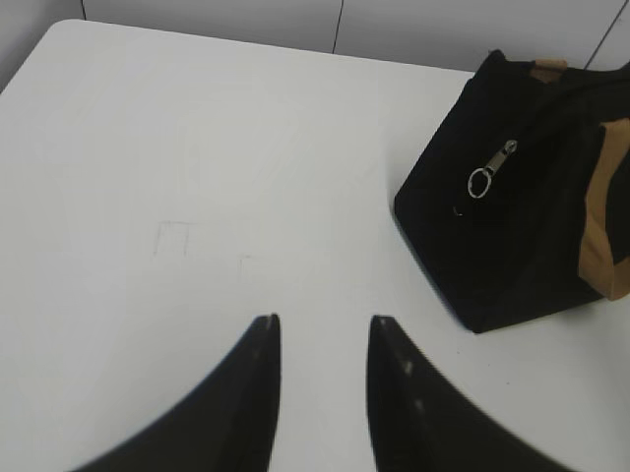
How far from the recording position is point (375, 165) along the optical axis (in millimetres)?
580

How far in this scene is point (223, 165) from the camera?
53.8 cm

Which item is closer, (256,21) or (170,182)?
(170,182)

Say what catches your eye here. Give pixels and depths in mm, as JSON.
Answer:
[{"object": "zipper", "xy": [492, 169], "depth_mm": 372}]

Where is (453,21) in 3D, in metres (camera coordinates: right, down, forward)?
(0.205, -0.304, 0.735)

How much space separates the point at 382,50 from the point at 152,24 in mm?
355

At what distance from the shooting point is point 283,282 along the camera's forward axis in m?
0.449

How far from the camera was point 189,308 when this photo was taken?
417mm

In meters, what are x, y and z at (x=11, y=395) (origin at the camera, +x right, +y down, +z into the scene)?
(-0.217, 0.123, 0.345)

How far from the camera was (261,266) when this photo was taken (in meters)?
0.456

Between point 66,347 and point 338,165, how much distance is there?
33.5 cm

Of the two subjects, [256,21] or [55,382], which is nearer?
[55,382]

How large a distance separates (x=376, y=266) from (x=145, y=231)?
0.226 meters

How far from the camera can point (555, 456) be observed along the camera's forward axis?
38.0 cm

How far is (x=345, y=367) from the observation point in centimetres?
40.6

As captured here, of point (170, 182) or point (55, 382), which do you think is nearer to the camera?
point (55, 382)

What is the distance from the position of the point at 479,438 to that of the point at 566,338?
1.463ft

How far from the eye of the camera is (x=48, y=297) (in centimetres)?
39.9
